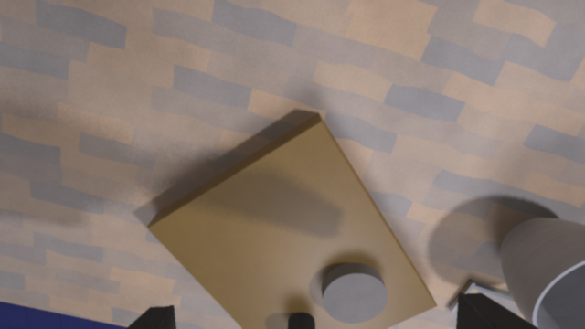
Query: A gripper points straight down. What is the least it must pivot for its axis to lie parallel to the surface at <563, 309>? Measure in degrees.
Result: 12
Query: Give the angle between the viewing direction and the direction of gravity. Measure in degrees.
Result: 22
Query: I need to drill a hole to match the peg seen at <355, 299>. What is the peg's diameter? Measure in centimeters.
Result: 3.4
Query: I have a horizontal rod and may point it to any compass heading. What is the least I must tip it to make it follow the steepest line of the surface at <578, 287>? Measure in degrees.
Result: 73
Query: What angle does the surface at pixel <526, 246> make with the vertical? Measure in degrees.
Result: 13
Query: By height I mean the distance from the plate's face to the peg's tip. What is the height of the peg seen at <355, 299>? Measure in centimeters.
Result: 0.8
